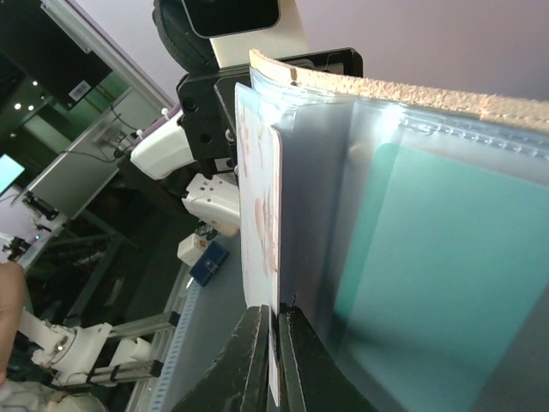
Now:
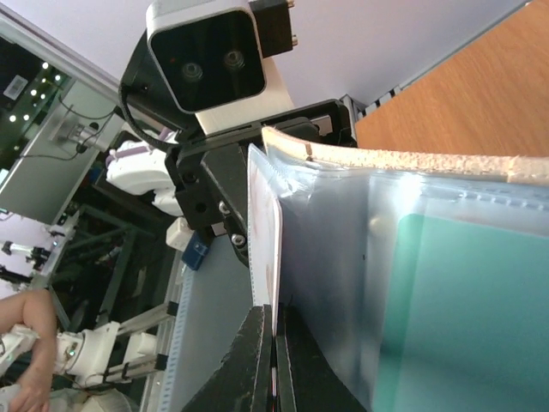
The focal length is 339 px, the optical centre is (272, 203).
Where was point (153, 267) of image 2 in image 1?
[131, 279]
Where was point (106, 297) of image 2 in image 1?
[78, 301]
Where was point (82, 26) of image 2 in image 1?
[159, 53]
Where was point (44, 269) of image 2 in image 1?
[20, 261]
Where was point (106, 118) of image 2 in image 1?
hidden
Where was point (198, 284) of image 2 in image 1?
[204, 299]
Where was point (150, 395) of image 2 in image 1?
[138, 400]
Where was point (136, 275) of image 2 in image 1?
[112, 285]
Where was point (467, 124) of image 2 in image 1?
hidden
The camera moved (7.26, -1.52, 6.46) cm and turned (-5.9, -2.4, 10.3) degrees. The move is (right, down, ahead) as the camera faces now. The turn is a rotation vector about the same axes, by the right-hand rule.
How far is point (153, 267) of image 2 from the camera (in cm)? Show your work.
Same point in image 1: (131, 279)
Lens distortion: small
With the camera's turn undone = (131, 279) rotated by (5.9, 2.4, -10.3) degrees = (162, 264)
Disparity in x = 162 - 153 = 9 px, too small to triangulate
Depth ≈ 338.5 cm
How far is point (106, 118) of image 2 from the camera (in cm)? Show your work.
Same point in image 1: hidden, so can't triangulate
Depth ≈ 79.5 cm
